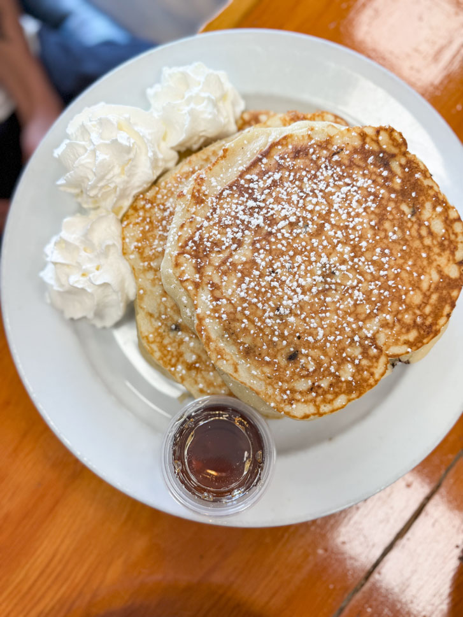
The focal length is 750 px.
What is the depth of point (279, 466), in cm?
41.3
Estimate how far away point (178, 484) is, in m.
0.396
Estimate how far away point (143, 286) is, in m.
0.403
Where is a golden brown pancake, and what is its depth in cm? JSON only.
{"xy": [147, 273], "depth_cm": 40.3}
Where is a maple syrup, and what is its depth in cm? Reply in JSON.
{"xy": [218, 455], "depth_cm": 40.6}
